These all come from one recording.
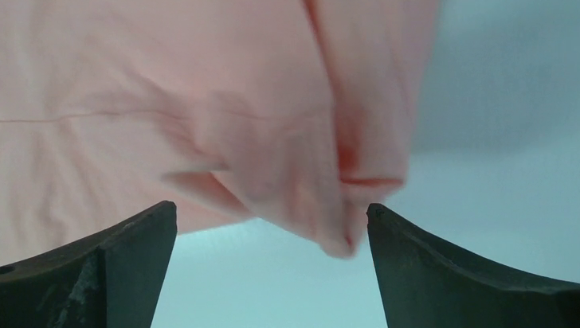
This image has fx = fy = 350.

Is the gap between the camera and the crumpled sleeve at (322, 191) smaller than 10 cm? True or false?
false
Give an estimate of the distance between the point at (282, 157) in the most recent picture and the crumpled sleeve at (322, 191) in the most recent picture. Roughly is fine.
The straight-line distance between the point at (282, 157) in the most recent picture and the crumpled sleeve at (322, 191) in the most recent picture is 3 cm.
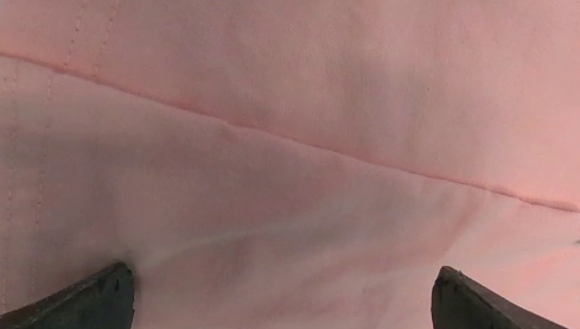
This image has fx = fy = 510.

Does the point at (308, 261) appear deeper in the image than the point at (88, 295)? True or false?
true
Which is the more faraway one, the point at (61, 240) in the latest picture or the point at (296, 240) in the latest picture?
Checking the point at (61, 240) in the latest picture against the point at (296, 240) in the latest picture, the farther from the camera turns out to be the point at (296, 240) in the latest picture.
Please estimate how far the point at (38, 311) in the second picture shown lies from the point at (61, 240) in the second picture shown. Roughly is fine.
A string stretched from the point at (38, 311) in the second picture shown to the point at (61, 240) in the second picture shown would measure 4 cm.
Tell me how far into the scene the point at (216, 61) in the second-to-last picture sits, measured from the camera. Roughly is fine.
The distance from the camera to the point at (216, 61) in the second-to-last picture comes out to 17 cm.
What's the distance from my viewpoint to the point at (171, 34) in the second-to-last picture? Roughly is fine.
The camera sees the point at (171, 34) in the second-to-last picture at a depth of 17 cm.
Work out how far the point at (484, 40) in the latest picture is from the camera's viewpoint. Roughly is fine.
The point at (484, 40) in the latest picture is at a depth of 16 cm.
